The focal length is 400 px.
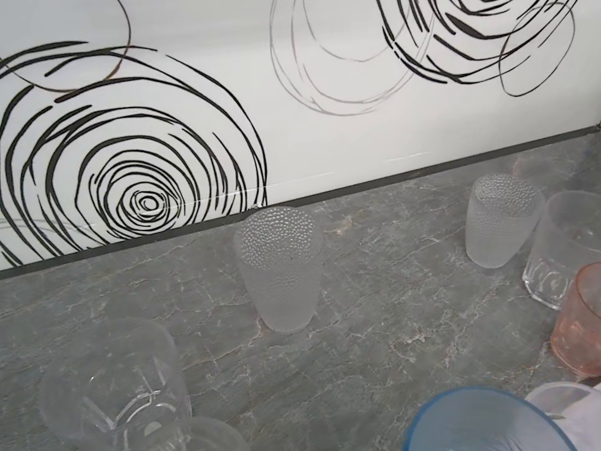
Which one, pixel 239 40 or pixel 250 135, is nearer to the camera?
pixel 239 40

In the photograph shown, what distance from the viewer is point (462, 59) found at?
0.535 m

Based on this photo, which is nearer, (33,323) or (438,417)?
(438,417)

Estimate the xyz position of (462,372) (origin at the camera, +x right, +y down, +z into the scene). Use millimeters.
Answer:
(151, 127, 345)

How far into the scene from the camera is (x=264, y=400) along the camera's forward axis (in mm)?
342

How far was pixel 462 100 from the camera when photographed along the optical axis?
56.8 centimetres

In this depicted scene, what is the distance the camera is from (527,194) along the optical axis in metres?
0.411

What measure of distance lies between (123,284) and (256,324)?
156 millimetres

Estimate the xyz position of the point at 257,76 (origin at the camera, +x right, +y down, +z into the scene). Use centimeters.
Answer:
(-4.5, -15.5, 47.8)

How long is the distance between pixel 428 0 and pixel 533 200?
251 millimetres

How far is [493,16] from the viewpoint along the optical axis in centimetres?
51.3

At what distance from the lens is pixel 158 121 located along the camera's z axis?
47.6cm

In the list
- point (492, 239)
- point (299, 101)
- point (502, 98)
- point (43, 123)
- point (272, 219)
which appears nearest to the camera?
point (272, 219)

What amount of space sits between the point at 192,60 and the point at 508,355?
1.395ft

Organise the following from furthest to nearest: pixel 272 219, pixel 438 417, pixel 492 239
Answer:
pixel 492 239 > pixel 272 219 > pixel 438 417

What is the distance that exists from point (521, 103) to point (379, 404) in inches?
19.73

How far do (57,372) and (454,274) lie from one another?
1.306ft

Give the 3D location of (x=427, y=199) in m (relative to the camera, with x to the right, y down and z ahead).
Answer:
(0.172, -0.031, 0.525)

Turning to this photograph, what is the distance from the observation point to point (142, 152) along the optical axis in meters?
0.489

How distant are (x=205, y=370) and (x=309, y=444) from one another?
0.381ft

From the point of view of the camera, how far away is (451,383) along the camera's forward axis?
0.338 metres

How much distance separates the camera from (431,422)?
0.609 ft
